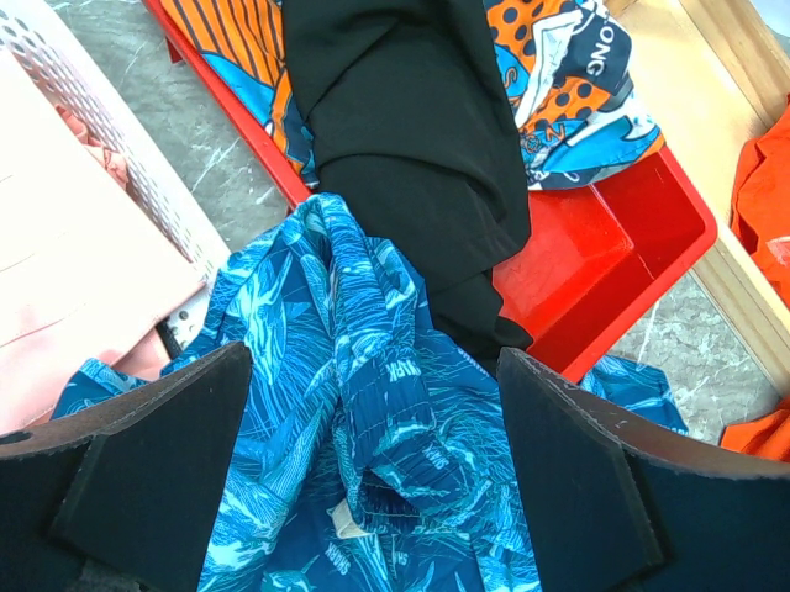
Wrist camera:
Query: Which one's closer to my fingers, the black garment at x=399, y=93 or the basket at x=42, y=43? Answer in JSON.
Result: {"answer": "black garment"}
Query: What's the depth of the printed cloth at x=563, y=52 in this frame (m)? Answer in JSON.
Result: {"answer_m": 0.391}
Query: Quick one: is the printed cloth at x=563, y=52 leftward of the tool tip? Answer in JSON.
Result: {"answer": false}
